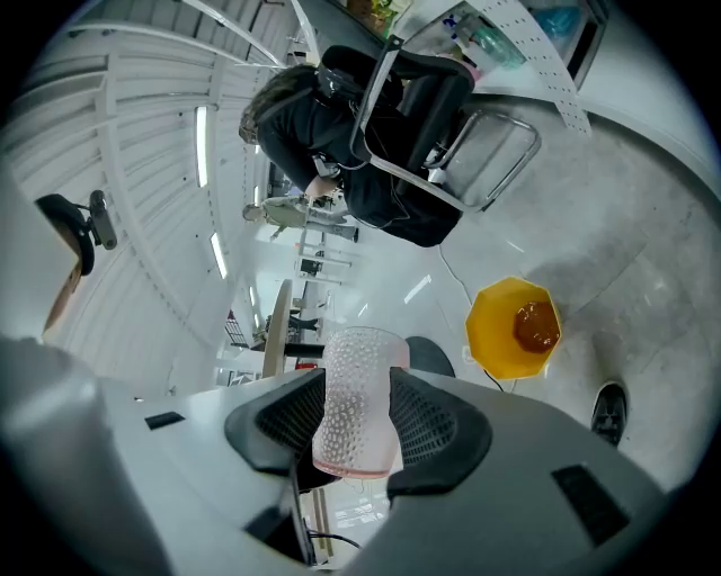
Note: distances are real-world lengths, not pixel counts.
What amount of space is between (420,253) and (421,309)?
36.2 cm

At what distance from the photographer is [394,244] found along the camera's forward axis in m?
1.408

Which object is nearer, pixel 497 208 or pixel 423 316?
pixel 497 208

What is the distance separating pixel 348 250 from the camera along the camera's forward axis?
2763mm

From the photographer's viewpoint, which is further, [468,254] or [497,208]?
[468,254]

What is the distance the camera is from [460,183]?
2.455 ft

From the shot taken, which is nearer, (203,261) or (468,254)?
(468,254)

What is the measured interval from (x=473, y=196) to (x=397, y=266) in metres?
0.746

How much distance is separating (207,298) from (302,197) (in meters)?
3.222

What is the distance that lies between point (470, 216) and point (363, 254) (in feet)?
4.809

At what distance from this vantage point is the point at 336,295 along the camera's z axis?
302.7 cm

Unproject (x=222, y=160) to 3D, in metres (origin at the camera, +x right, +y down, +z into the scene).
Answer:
(-2.785, -2.522, 2.498)

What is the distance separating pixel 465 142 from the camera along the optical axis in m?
0.690

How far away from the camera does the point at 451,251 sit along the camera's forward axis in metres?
0.800

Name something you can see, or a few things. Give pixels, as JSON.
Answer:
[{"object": "cup", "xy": [355, 412]}]

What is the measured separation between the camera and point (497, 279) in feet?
1.831

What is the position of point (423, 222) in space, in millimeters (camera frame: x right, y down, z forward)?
(324, -297, 785)

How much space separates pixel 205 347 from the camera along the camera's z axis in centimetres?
313.9
